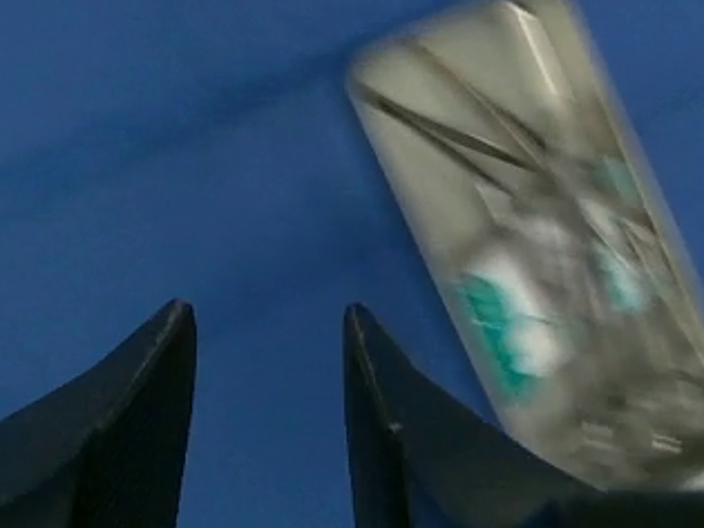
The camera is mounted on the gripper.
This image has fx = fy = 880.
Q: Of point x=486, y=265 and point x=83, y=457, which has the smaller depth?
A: point x=83, y=457
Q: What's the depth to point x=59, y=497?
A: 7.3 cm
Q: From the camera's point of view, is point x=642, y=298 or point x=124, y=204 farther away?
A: point x=642, y=298
